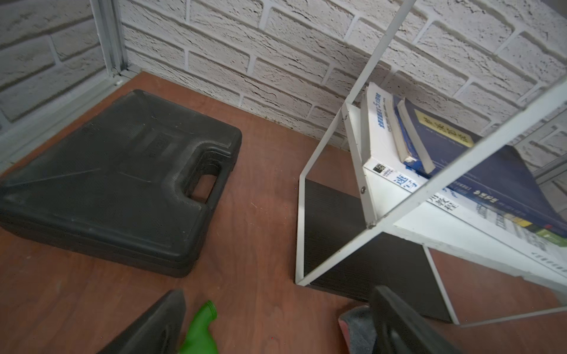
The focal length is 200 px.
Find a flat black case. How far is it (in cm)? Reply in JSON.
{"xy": [117, 177], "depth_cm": 22.2}
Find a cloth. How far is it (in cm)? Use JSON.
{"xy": [358, 325], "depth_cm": 26.8}
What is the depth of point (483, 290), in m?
0.42
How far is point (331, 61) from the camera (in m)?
0.45
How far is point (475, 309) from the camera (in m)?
0.38
